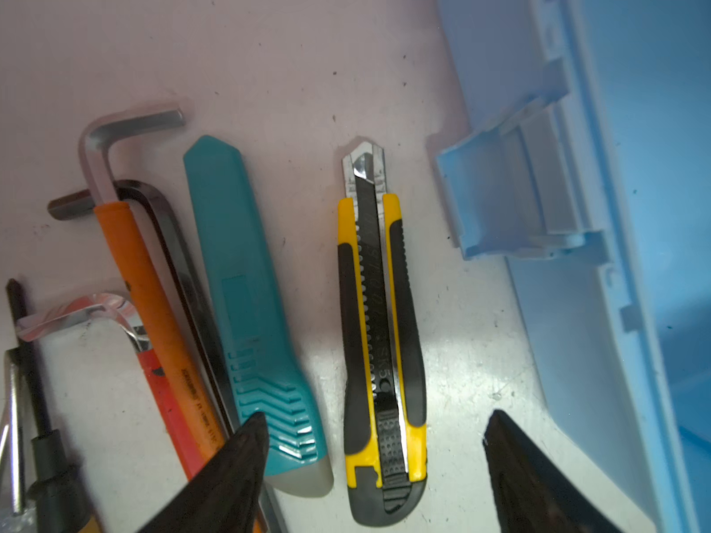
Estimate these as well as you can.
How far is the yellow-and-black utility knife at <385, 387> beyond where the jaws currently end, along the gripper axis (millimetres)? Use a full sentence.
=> Looking down the gripper's axis, the fingertips are behind the yellow-and-black utility knife at <385, 387> by 37 millimetres.
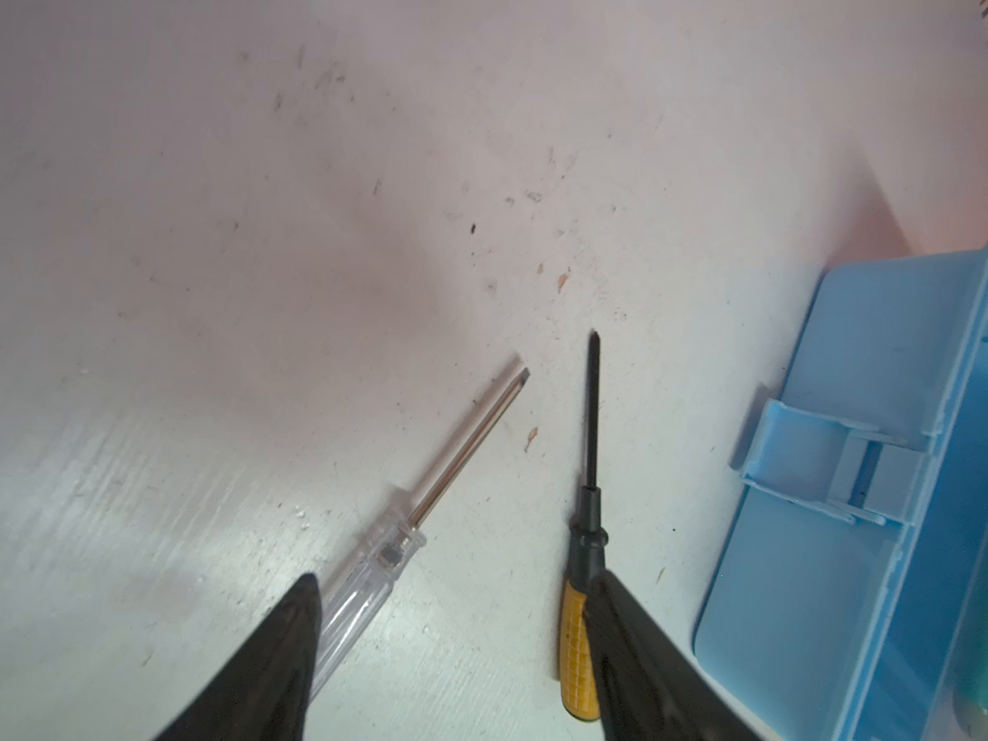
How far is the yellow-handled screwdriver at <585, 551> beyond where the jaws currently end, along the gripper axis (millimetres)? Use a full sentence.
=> Looking down the gripper's axis, the fingertips are behind the yellow-handled screwdriver at <585, 551> by 68 millimetres.
